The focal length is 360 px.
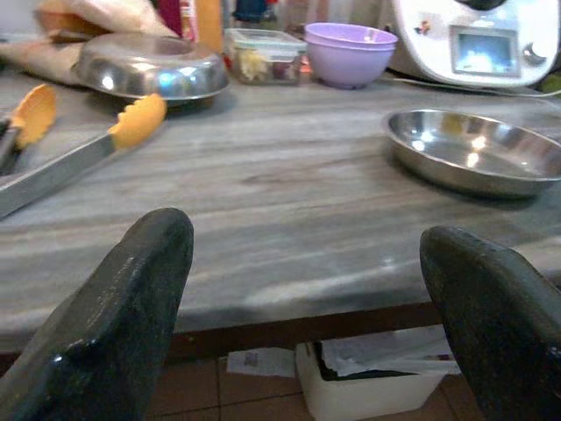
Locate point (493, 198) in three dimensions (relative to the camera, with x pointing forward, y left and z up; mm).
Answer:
(280, -164, 9)

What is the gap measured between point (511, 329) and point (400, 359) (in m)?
0.692

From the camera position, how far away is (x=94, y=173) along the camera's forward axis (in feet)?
0.870

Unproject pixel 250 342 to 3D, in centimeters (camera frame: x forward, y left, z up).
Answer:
(18.9, 1.8, -7.0)

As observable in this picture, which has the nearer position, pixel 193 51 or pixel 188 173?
pixel 188 173

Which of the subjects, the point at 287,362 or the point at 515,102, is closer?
the point at 515,102

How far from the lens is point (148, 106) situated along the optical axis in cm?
31.2

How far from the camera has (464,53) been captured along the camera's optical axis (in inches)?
22.59

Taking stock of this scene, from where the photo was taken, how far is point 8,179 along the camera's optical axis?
21.4cm

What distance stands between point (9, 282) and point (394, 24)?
0.621 meters

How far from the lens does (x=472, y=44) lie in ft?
1.896

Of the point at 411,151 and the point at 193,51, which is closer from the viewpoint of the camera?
the point at 411,151

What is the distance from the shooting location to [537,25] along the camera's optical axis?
1.959ft

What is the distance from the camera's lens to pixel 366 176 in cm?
29.8

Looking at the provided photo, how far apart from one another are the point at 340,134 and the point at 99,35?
326 mm

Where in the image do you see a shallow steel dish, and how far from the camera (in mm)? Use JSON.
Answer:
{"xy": [478, 150], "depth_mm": 341}

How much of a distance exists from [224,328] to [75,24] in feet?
1.427

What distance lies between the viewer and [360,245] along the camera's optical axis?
21.9 centimetres
